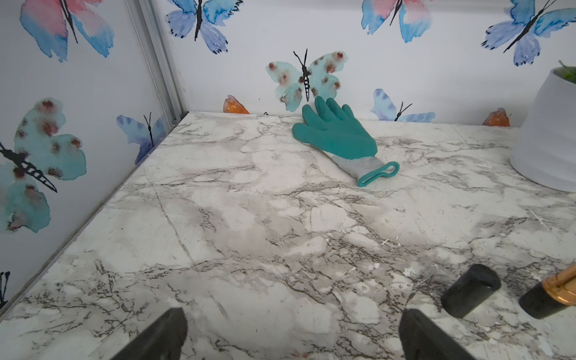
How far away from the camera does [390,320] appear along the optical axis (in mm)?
175

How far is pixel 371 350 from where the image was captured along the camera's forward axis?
161 mm

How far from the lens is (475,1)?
0.36 metres

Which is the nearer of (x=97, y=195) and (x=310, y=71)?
(x=97, y=195)

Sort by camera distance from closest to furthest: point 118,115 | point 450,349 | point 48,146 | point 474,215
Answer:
point 450,349 < point 474,215 < point 48,146 < point 118,115

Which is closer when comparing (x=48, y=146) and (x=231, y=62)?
(x=48, y=146)

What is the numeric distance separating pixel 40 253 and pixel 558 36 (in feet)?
2.63

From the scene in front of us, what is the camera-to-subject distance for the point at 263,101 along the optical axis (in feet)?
1.56

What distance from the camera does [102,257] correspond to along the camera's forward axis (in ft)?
0.72

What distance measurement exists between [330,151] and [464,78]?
307 mm

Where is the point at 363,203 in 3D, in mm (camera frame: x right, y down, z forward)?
(92, 27, 270)

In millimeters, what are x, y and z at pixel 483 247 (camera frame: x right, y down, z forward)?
(199, 65, 224)

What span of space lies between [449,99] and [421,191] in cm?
26.7

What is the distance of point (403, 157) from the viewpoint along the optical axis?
34.0cm

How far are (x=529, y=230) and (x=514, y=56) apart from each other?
321 mm

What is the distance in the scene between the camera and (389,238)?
9.19 inches

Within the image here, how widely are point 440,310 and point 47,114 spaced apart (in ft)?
1.51

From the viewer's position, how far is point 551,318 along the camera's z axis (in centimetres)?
17.5

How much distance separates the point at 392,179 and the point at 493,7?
1.037 ft

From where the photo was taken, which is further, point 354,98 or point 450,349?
point 354,98

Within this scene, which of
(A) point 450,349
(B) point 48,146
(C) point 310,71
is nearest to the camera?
(A) point 450,349

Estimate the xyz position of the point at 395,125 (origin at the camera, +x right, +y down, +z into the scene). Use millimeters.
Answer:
(199, -94, 417)

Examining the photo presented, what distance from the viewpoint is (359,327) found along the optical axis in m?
0.17
